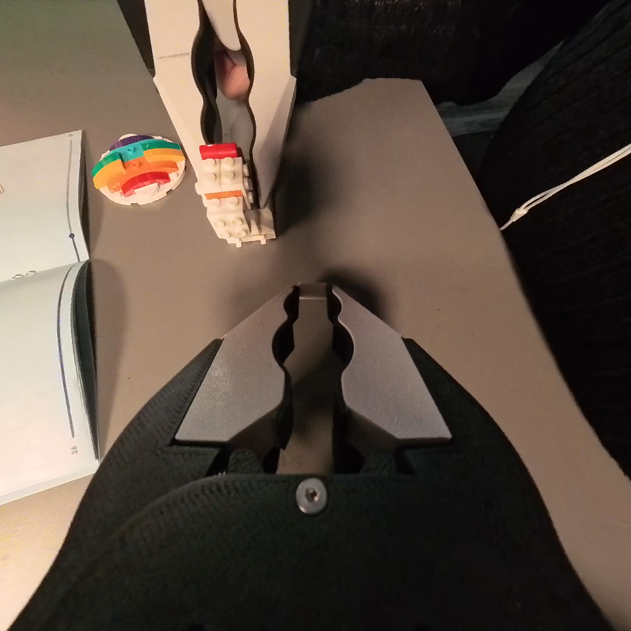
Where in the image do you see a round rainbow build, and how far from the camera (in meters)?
[138,169], 0.185 meters

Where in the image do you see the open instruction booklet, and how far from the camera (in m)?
(37,204), 0.178 m

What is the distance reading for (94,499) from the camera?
53 millimetres

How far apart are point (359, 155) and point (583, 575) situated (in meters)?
0.27

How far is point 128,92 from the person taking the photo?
0.23 meters

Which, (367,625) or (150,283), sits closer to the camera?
(367,625)

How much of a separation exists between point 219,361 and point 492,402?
143mm

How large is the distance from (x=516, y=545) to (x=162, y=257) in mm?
200

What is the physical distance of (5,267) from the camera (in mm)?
165

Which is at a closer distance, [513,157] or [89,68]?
[513,157]

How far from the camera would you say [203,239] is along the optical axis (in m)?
0.18

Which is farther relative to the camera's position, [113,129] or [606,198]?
[113,129]

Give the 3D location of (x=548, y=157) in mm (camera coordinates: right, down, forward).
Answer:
(131, -89, 149)

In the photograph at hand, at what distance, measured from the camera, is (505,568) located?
4.2 centimetres

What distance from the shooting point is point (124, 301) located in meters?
0.16

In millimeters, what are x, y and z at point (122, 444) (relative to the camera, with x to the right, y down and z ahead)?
(-45, 30, 62)

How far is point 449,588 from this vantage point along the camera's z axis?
0.131 ft

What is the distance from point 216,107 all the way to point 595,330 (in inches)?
9.64

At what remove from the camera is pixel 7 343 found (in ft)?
0.45
